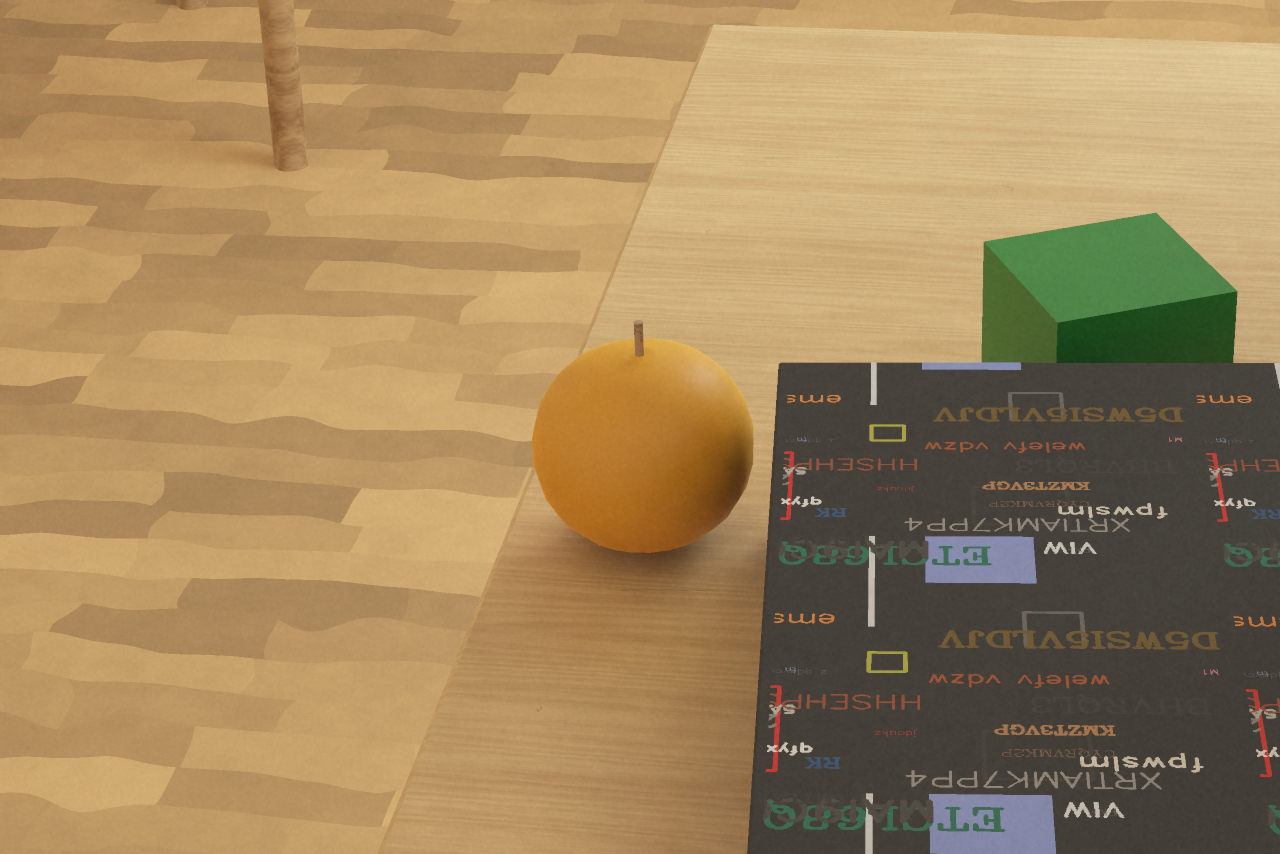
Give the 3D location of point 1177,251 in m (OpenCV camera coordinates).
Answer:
(0.157, -0.051, 0.950)

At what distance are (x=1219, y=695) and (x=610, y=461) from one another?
0.662 feet

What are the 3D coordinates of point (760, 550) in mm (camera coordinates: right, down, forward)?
(34, 35, 919)

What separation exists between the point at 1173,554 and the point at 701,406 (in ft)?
0.485

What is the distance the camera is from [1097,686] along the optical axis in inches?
29.82

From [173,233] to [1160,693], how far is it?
6.159 ft

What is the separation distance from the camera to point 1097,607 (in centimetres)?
78.7

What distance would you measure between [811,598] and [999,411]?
0.347ft

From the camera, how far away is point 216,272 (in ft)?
8.173

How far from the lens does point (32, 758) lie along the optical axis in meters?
1.932

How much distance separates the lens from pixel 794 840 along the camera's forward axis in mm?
710

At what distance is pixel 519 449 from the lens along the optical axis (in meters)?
2.235

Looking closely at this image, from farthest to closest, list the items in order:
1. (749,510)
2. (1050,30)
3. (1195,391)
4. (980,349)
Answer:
1. (1050,30)
2. (980,349)
3. (749,510)
4. (1195,391)

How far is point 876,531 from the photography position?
821 millimetres

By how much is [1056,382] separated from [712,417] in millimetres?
94

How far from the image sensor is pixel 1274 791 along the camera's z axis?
28.31 inches

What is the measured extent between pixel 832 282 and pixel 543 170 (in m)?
1.584

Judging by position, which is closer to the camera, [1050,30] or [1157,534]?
[1157,534]

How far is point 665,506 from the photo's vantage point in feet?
2.919

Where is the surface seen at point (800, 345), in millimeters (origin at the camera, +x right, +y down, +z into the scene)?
(51, -26, 1025)

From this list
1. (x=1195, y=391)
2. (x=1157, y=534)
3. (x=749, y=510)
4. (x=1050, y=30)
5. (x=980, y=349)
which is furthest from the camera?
(x=1050, y=30)

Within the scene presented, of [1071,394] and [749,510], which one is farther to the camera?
[749,510]
